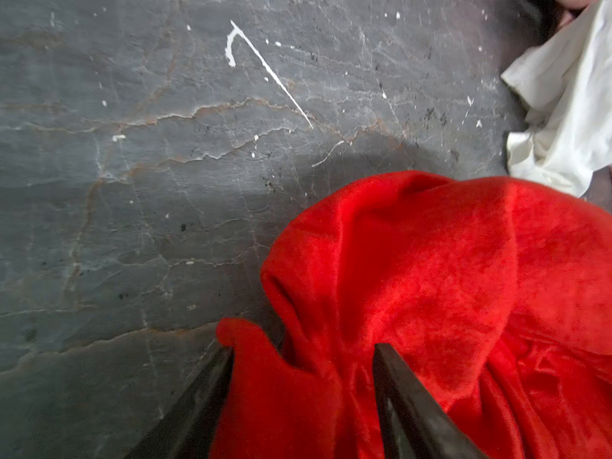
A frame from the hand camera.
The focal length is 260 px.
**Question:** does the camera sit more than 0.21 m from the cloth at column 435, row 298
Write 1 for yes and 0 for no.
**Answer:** 0

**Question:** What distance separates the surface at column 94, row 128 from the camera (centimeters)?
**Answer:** The camera is 10.6 cm from the surface at column 94, row 128.

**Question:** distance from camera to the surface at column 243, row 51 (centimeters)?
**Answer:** 14.1 cm or so.

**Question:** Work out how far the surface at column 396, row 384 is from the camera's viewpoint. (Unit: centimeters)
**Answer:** I'd estimate 8.0 cm.

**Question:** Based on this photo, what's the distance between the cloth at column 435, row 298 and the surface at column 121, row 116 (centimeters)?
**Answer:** The distance is about 15.7 cm.

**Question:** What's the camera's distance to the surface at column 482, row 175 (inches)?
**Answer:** Roughly 10.2 in from the viewpoint.

